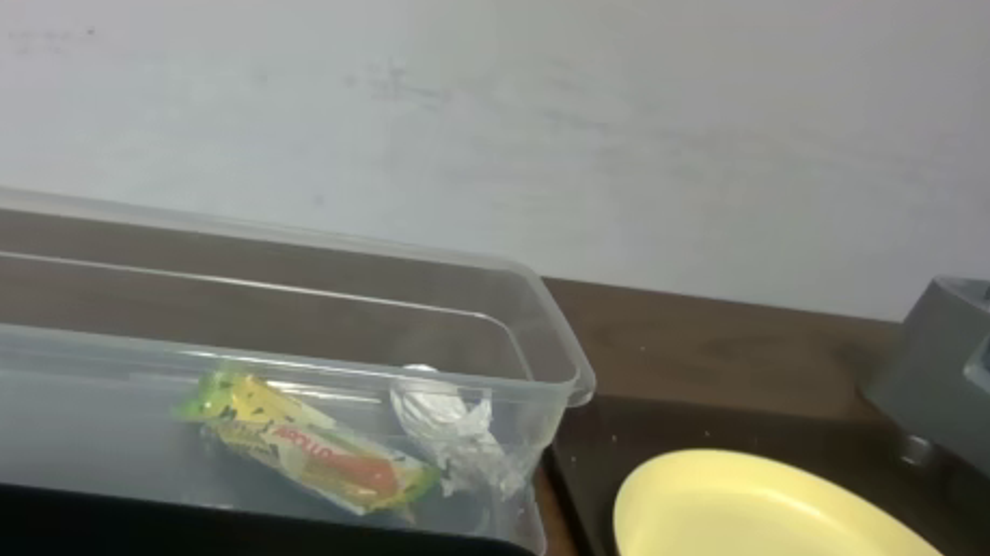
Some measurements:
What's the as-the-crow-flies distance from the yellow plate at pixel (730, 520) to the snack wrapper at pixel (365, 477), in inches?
roughly 8.5 inches
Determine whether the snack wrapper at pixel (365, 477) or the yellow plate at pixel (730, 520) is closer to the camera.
the snack wrapper
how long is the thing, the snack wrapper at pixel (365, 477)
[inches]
roughly 4.0 inches
